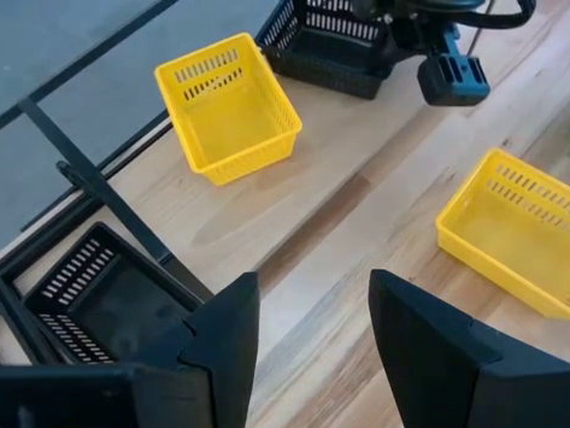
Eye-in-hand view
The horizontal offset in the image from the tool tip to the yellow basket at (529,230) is 26.0cm to the right.
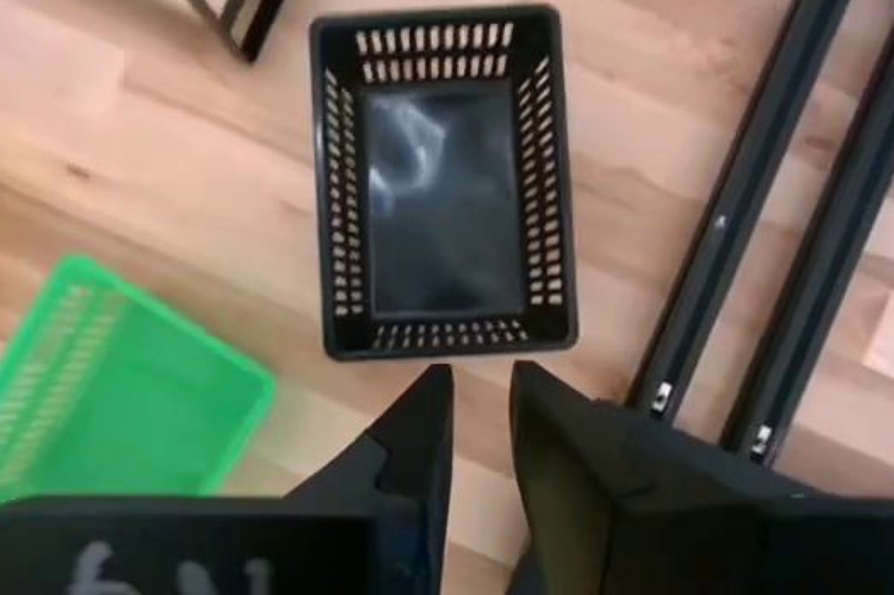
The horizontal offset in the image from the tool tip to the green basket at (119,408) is 18.3cm to the left.
